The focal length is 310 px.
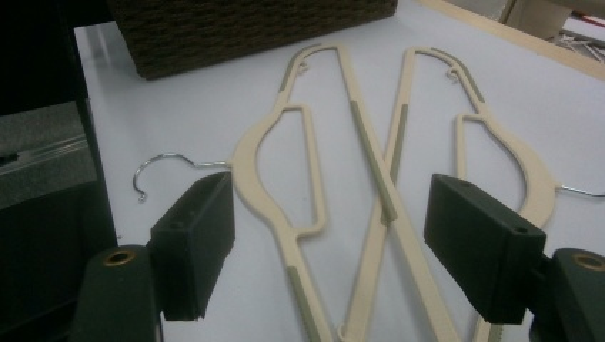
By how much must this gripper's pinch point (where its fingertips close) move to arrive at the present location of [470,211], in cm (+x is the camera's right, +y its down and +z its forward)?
(3.6, 0.2, -3.0)

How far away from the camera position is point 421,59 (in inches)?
14.89

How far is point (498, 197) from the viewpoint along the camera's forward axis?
0.769 feet

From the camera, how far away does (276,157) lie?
0.882 feet

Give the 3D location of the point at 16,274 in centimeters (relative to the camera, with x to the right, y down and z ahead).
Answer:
(-25.9, 9.3, 28.0)

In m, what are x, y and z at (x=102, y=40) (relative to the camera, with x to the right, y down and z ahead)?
(-0.272, -0.180, 0.420)

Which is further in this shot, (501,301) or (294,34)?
(294,34)

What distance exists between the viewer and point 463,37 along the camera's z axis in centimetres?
41.5

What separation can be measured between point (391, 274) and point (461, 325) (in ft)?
0.150

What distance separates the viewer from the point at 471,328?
0.174m

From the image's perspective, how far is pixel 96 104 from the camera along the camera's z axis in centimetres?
32.4

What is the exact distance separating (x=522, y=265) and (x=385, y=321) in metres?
0.125

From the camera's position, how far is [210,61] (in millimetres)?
371

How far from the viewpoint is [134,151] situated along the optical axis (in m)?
0.278

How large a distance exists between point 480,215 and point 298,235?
149mm

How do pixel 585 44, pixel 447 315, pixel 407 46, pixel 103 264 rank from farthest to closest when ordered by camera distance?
1. pixel 585 44
2. pixel 407 46
3. pixel 447 315
4. pixel 103 264

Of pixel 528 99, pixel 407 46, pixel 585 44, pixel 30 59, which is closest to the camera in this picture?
pixel 528 99

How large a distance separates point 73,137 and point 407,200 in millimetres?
1459

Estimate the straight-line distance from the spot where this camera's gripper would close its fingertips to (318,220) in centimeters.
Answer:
11.2

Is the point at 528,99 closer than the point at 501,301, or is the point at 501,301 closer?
the point at 501,301

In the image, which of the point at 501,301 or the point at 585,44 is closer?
the point at 501,301

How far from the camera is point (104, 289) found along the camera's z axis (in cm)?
5.6

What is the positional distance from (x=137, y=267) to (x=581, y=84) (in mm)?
449

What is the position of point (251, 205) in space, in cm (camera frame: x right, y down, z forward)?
(-3.7, 2.5, 23.5)

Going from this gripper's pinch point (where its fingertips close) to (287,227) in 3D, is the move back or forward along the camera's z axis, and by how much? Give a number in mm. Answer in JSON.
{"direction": "forward", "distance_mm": 108}

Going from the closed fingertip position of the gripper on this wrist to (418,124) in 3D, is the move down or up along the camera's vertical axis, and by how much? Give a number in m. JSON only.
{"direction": "up", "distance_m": 0.054}

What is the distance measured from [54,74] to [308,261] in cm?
146.1
